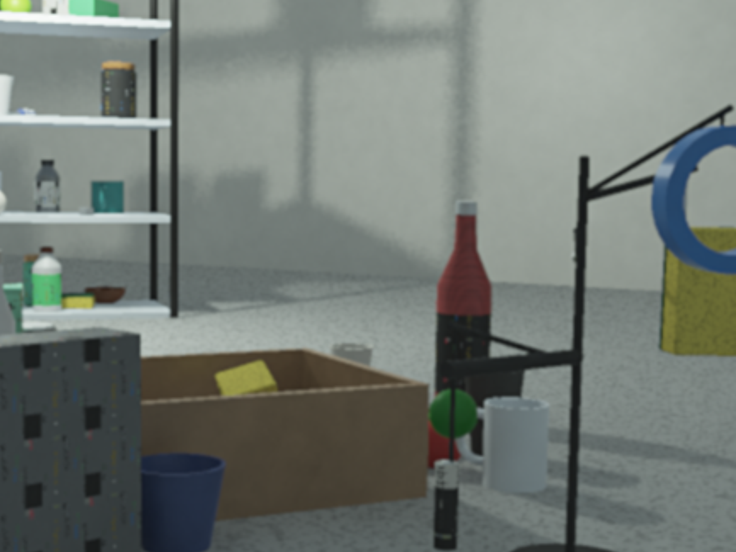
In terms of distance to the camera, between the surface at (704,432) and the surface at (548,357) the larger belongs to the surface at (704,432).
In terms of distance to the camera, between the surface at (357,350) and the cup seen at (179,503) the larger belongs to the surface at (357,350).
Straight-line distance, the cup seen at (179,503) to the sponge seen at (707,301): 0.480 m.
